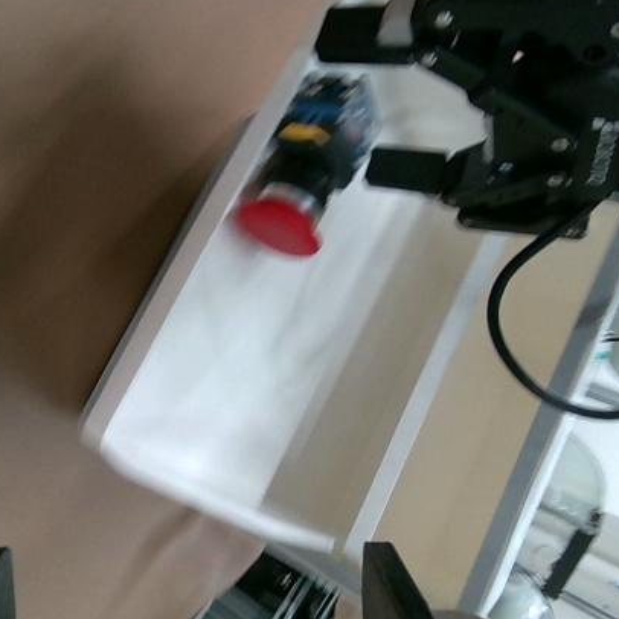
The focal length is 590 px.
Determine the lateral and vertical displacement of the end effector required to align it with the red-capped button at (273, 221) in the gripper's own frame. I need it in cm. right 3.0 cm; up 10.3 cm
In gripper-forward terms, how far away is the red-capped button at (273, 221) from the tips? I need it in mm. 103 mm
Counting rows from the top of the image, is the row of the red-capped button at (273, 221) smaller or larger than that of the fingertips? smaller
